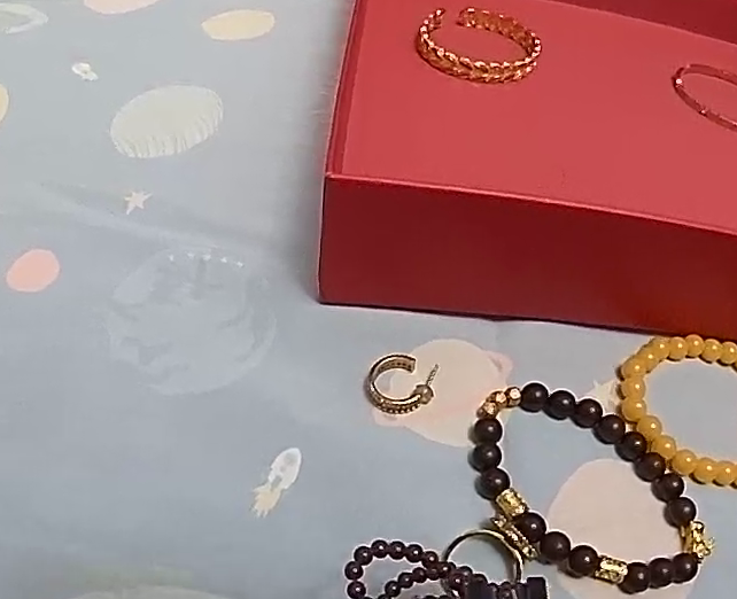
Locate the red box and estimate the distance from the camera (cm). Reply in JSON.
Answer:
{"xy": [619, 302], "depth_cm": 20.8}

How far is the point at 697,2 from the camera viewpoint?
356 mm

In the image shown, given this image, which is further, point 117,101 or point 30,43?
point 30,43

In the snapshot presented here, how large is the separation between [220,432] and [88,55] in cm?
21.5

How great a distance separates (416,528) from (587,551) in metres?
0.04

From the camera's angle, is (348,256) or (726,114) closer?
(348,256)

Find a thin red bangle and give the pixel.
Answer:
(727, 96)

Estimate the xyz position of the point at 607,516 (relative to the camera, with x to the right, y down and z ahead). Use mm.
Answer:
(65, 59, 178)

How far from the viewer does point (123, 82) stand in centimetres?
29.2

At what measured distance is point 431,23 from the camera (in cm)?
32.6

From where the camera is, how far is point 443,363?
0.680 feet

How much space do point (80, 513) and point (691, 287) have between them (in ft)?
0.62

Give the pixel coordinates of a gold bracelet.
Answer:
(479,44)

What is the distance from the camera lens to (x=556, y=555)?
0.17 meters

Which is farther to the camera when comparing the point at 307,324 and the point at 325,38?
the point at 325,38

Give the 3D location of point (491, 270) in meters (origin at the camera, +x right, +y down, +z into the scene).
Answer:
(0.035, -0.009, 0.200)

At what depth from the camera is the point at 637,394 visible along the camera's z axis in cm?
20.0

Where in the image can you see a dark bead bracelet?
(584, 484)

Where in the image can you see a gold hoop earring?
(403, 403)

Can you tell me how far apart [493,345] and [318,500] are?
0.07 m

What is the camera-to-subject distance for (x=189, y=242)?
23.3cm

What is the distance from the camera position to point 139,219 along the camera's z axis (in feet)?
0.79
